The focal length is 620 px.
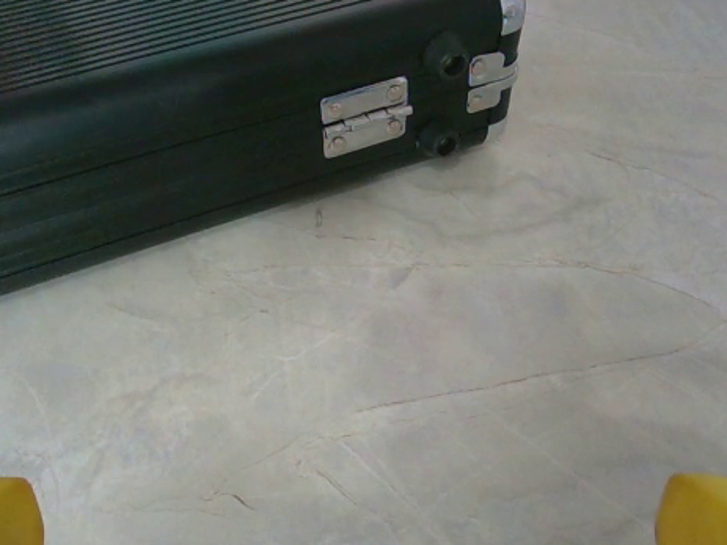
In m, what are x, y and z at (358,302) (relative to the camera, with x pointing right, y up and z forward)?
(-0.002, -0.010, 0.205)

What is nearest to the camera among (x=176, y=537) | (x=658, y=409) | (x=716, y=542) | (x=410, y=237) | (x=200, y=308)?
(x=716, y=542)

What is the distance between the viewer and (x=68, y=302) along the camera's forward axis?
208mm

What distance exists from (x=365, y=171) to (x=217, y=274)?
0.066m

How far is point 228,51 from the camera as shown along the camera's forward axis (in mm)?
183

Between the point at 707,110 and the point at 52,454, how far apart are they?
0.945ft

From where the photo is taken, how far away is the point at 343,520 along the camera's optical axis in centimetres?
15.6

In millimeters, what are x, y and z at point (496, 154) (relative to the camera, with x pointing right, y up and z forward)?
(55, 49, 258)

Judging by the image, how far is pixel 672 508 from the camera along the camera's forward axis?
9.1 centimetres

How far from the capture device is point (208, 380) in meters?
0.185

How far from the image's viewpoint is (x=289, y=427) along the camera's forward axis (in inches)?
6.87

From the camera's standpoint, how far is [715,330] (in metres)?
0.195

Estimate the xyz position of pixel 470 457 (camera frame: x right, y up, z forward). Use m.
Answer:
(0.029, -0.050, 0.167)

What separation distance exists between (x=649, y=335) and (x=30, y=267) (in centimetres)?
20.2

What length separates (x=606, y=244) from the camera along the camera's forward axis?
0.221 m

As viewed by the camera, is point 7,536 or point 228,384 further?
point 228,384

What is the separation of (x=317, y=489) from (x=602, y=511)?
0.239 feet

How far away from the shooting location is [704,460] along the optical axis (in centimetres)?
16.6

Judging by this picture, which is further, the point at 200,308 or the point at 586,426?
the point at 200,308

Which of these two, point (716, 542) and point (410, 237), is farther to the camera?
point (410, 237)

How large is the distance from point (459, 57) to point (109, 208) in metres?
0.126

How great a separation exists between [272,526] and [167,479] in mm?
32

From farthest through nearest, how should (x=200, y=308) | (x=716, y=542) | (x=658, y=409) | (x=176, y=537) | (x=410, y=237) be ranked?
(x=410, y=237)
(x=200, y=308)
(x=658, y=409)
(x=176, y=537)
(x=716, y=542)
